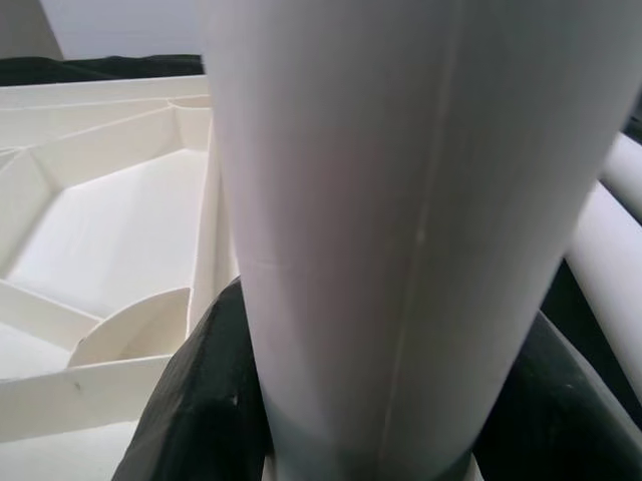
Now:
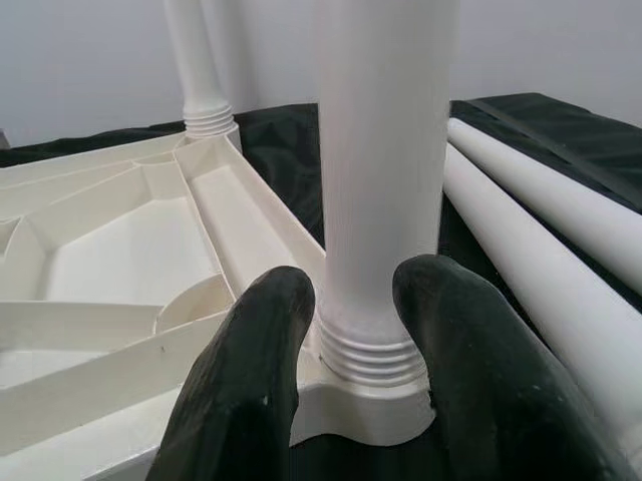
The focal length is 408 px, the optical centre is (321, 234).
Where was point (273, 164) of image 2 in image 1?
hidden
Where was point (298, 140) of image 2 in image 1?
hidden
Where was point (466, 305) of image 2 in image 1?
on the gripper
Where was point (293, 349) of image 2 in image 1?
on the gripper
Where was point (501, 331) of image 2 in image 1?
on the gripper
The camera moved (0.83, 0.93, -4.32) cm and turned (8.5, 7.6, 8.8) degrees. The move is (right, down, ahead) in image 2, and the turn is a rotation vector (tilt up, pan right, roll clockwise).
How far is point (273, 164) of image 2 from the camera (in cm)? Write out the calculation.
Same point in image 1: hidden, so can't triangulate
Depth ≈ 37.5 cm
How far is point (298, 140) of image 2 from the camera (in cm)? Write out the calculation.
Same point in image 1: hidden, so can't triangulate
Depth ≈ 41.9 cm
